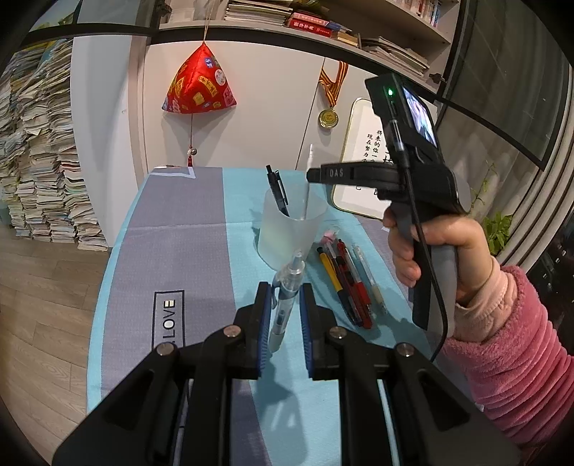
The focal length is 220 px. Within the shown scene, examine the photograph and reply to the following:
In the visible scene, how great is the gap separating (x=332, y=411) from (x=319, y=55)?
0.774 meters

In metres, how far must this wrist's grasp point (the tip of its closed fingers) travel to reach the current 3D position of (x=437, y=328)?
0.126

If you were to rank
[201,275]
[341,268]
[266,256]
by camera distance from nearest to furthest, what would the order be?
1. [201,275]
2. [266,256]
3. [341,268]

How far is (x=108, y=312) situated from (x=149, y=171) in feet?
1.922

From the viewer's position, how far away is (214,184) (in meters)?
0.412

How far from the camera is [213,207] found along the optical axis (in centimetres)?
36.0

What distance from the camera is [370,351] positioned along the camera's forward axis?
0.069 meters

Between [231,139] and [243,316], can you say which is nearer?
[243,316]

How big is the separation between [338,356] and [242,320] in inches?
1.67

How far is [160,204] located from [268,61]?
1.548 feet

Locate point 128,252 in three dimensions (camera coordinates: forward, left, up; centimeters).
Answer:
(25.1, 22.7, -2.6)

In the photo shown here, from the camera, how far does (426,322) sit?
0.470ft

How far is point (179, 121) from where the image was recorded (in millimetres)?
530

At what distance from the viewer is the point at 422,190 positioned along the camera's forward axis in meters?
0.118

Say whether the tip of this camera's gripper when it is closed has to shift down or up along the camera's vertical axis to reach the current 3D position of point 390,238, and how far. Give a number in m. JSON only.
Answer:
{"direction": "up", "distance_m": 0.031}

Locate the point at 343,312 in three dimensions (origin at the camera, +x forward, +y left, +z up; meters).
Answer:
(0.267, -0.071, -0.101)

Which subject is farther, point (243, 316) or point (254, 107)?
point (254, 107)

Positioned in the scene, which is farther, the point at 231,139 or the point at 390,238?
the point at 231,139

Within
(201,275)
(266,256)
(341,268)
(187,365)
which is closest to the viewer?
(187,365)

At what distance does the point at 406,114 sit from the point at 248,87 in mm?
544

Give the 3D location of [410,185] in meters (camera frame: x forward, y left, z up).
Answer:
(0.122, -0.077, 0.031)

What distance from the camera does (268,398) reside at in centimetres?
17.1

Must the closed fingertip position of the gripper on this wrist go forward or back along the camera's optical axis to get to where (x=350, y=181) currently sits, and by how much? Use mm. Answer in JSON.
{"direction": "forward", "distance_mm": 21}

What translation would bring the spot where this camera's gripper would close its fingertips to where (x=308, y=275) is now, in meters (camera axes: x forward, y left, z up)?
(0.170, -0.028, -0.023)

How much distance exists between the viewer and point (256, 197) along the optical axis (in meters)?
0.406

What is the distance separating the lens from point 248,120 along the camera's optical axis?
0.584m

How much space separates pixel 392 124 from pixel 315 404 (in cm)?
25.5
